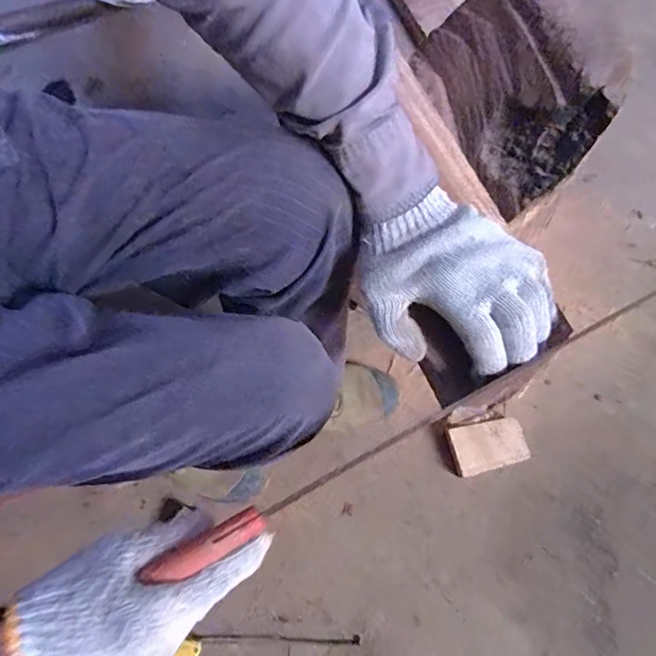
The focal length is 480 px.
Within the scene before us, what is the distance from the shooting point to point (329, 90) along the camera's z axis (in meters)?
0.317

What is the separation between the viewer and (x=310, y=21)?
11.54 inches

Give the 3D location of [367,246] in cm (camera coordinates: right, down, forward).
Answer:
(3.1, -6.3, 37.8)

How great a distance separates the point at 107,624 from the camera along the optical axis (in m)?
0.272

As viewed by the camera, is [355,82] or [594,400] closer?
[355,82]

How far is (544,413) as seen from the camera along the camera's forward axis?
0.769 meters

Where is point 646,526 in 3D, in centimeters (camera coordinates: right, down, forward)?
(49.0, 30.5, 71.8)

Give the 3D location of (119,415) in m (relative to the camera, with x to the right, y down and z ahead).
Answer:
(-0.143, 0.060, 0.333)

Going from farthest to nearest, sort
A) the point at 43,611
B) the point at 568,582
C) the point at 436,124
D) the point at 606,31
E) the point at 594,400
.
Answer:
the point at 606,31, the point at 594,400, the point at 568,582, the point at 436,124, the point at 43,611

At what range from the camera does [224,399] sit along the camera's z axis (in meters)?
0.339

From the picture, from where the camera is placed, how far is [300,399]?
35.2 cm

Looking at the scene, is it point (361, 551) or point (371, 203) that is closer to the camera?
point (371, 203)

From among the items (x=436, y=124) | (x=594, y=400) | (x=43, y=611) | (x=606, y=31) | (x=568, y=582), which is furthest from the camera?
(x=606, y=31)

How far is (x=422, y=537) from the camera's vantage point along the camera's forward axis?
28.34 inches

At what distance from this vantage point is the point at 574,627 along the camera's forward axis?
67.4cm

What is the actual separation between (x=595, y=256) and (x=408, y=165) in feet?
2.027

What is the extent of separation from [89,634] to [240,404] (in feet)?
0.514

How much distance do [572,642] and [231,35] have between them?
836 millimetres

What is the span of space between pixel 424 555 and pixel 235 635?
293mm

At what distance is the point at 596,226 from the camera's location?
33.22 inches

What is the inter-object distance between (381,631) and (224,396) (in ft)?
1.759

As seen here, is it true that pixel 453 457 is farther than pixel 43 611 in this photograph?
Yes

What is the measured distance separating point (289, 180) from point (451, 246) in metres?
0.128
